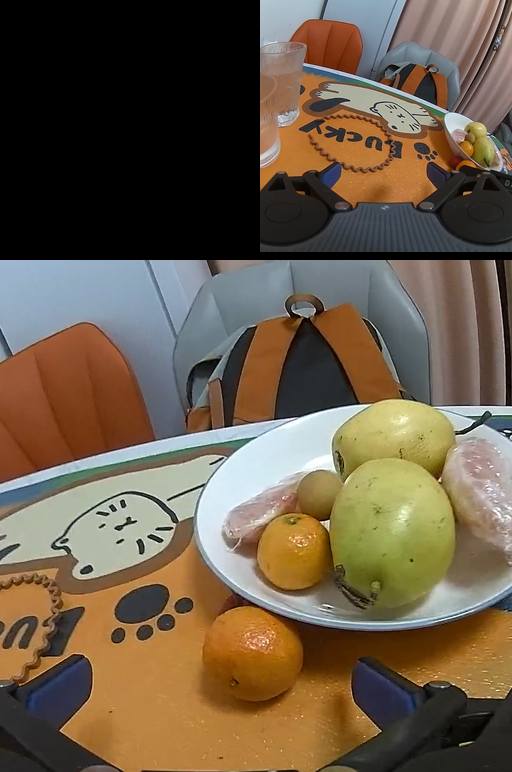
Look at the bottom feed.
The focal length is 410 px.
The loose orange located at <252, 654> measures 4.3 cm across.
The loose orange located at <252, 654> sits 15.7 cm from the camera.
